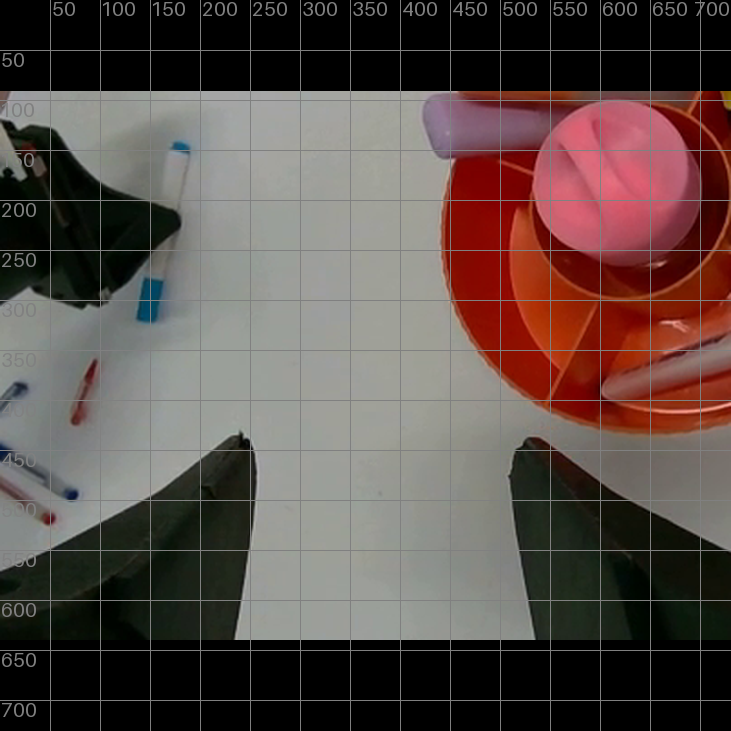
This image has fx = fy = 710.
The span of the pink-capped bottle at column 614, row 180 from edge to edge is 4.7 cm.
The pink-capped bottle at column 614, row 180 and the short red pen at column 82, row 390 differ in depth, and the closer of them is the pink-capped bottle.
